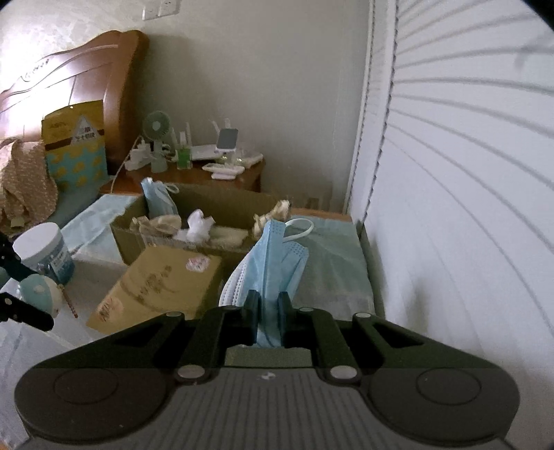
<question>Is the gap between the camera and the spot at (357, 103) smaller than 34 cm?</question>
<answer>no</answer>
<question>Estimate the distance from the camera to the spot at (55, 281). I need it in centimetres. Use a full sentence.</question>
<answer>The estimated depth of the spot at (55, 281) from the camera is 26.5 cm.</answer>
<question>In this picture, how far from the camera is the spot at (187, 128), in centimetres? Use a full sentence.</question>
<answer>The distance between the lens and the spot at (187, 128) is 92.7 cm.</answer>
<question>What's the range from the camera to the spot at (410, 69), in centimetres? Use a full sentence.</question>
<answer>In camera coordinates, the spot at (410, 69) has a depth of 24.7 cm.</answer>
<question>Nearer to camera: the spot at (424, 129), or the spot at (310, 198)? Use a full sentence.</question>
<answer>Of the spot at (424, 129) and the spot at (310, 198), the one in front from the camera's view is the spot at (424, 129).</answer>
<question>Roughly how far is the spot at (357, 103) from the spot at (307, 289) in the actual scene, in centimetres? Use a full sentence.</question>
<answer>The 3D distance between the spot at (357, 103) and the spot at (307, 289) comes to 74.6 cm.</answer>
